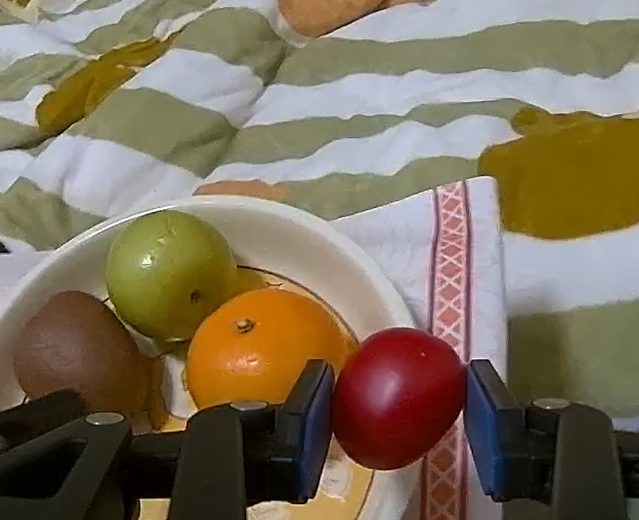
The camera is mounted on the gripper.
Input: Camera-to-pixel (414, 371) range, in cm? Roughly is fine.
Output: 13 cm
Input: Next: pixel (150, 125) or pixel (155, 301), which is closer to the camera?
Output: Pixel (155, 301)
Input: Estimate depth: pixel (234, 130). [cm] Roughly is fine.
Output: 67 cm
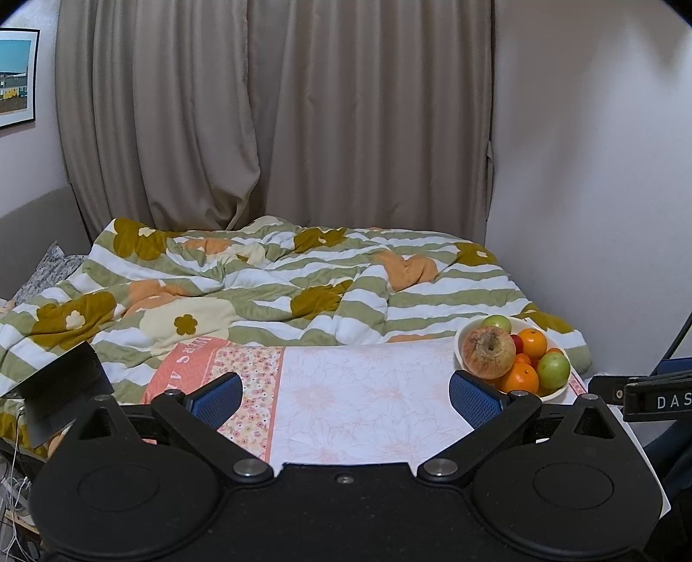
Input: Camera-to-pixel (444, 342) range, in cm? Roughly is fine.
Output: 52 cm
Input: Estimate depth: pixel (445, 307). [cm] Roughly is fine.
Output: 94 cm
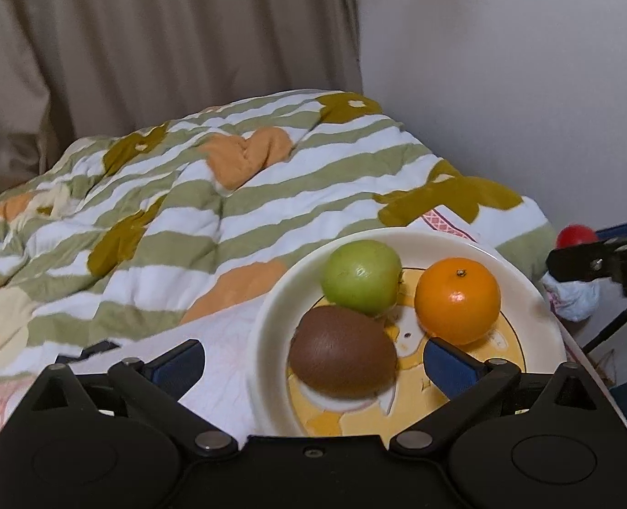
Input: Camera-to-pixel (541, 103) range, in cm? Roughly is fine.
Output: 53 cm
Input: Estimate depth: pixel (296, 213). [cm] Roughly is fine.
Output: 62 cm
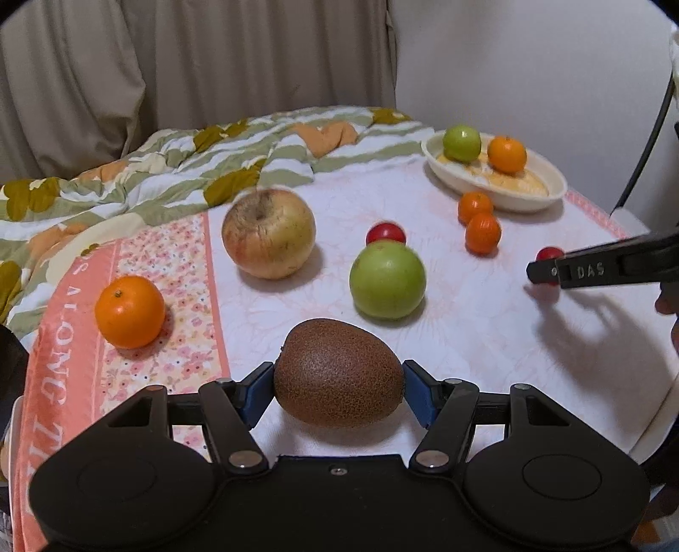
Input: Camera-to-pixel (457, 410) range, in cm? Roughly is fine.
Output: 8 cm
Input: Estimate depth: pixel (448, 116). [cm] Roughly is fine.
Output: 104 cm
